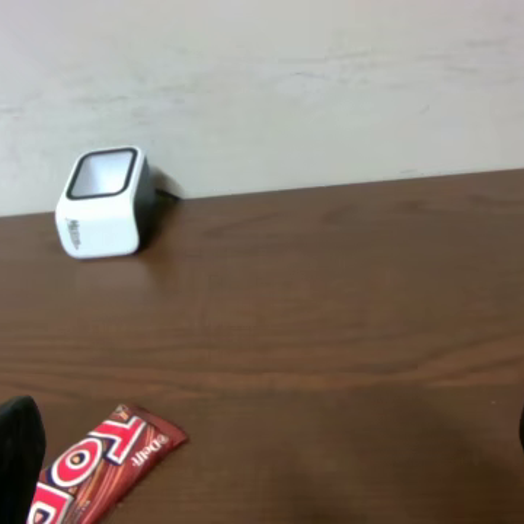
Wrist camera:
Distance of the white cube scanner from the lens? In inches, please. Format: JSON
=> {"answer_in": 18.6}
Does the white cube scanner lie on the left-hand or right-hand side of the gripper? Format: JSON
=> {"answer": "left"}
